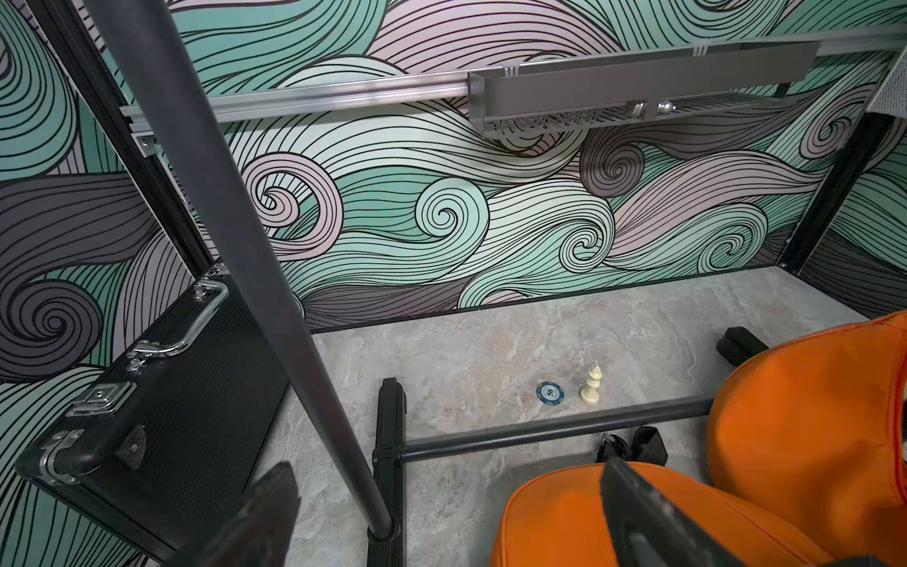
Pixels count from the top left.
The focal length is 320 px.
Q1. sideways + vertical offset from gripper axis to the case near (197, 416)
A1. left 26.2 cm, down 17.3 cm

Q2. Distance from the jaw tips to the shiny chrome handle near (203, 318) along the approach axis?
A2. about 23.2 cm

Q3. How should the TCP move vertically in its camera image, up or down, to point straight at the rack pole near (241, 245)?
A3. up

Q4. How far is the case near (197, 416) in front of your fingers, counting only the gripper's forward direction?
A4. about 17.8 cm

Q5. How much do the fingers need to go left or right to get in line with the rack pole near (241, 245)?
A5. left 9.2 cm

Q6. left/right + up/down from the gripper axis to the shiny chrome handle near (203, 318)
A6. left 26.4 cm, down 9.4 cm

